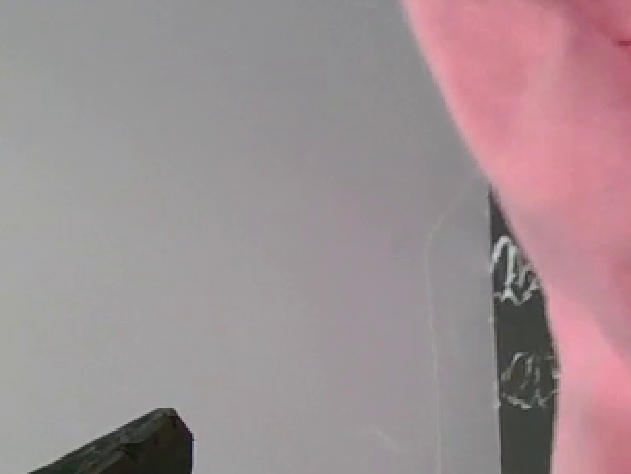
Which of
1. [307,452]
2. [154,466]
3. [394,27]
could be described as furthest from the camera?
[394,27]

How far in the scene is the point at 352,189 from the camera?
1.117ft

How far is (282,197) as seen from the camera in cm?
33.6

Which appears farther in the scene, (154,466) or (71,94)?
(71,94)

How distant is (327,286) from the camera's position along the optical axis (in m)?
0.334

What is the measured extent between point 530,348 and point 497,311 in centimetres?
3.7

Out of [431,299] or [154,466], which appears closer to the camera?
[154,466]

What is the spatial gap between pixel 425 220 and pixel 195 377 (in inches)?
4.50

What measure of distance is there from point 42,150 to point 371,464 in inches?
6.98

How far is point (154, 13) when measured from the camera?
339 mm

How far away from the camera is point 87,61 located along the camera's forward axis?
0.334m

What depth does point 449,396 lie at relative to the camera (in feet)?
1.097

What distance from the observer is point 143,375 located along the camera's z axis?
0.321 metres

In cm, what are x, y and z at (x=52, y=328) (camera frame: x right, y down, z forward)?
(-9.9, 3.5, 32.0)

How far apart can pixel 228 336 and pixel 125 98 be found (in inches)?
3.96

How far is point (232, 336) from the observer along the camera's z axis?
1.073 feet

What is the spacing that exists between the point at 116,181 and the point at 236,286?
0.199ft

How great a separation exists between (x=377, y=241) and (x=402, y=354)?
49 millimetres

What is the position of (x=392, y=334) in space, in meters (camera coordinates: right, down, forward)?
(0.032, 0.041, 0.335)

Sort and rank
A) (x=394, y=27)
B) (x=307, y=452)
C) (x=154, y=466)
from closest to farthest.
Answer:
(x=154, y=466)
(x=307, y=452)
(x=394, y=27)

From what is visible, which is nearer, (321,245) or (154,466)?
(154,466)

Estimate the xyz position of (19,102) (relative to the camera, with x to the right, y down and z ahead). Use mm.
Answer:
(-110, -49, 329)

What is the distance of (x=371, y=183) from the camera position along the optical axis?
0.341 metres
